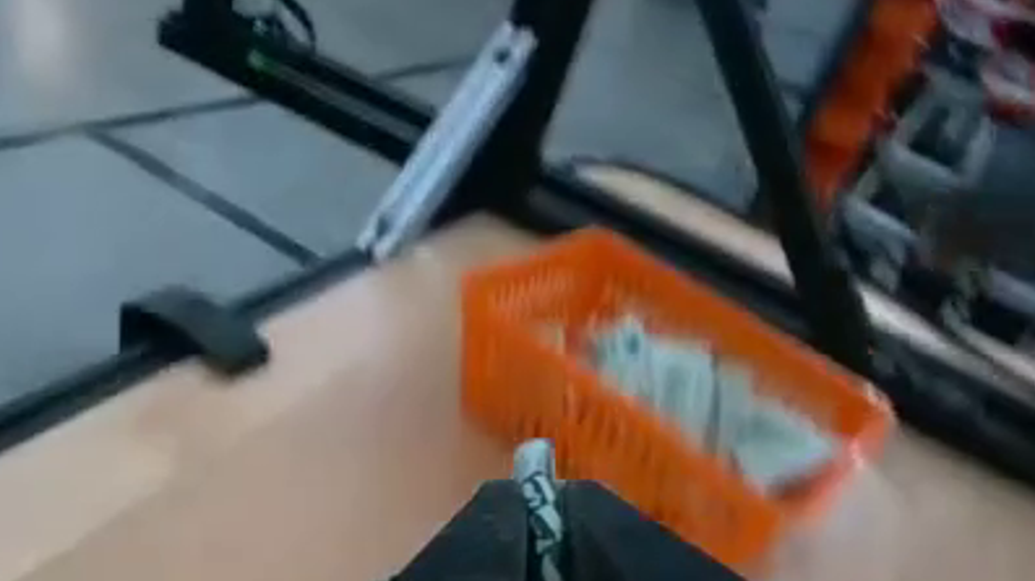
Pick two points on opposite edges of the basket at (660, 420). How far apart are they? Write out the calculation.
Real size ≈ 15.1 cm
Opposite edges: (461, 281), (830, 493)
Apparent size = √((830 - 461)² + (493 - 281)²) = 426 px
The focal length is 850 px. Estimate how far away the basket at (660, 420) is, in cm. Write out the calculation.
Depth = focal length × real size / apparent size = 850 × 15.1 / 426 = 30.1 cm
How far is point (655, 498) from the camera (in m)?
0.300
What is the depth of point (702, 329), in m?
0.374
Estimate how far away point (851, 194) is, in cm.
204.7
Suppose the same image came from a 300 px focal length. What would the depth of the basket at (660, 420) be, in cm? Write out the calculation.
Depth = focal length × real size / apparent size = 300 × 15.1 / 426 = 10.6 cm
